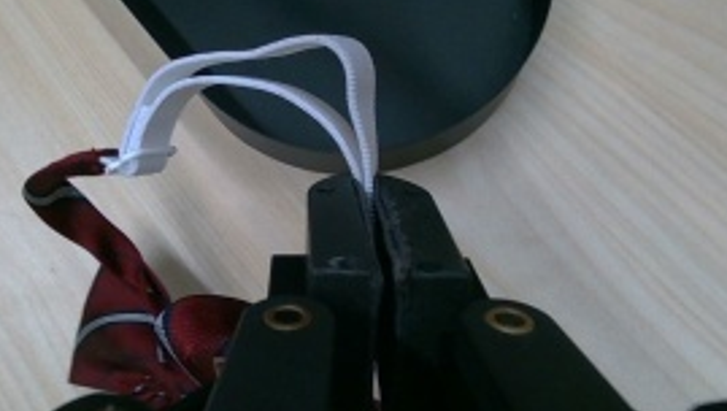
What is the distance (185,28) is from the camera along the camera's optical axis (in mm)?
252

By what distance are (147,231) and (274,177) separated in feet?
0.18

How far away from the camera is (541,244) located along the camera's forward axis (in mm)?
232

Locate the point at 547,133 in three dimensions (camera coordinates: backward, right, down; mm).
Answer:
(-242, 73, -29)

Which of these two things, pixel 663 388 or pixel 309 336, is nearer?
pixel 309 336

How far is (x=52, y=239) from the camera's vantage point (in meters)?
0.23

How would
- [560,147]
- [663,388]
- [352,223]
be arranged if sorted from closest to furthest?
[352,223] < [663,388] < [560,147]

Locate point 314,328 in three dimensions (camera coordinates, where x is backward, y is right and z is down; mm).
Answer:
(-69, -6, 14)

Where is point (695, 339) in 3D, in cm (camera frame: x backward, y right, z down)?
(-22.4, 11.8, 4.7)

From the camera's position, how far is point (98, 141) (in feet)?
0.79

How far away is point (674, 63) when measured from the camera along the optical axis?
24.9cm

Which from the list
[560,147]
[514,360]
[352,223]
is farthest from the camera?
[560,147]

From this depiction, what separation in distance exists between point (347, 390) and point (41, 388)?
0.19 metres

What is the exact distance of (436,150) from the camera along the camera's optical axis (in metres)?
0.23

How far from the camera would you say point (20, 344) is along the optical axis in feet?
0.73

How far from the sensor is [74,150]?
241 millimetres

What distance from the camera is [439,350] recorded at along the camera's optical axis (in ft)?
0.26

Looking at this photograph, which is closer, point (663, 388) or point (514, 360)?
point (514, 360)

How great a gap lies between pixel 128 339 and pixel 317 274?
14.6cm

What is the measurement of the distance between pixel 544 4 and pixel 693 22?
6.9 centimetres

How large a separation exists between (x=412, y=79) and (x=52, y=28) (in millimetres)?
166

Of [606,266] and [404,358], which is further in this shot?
[606,266]
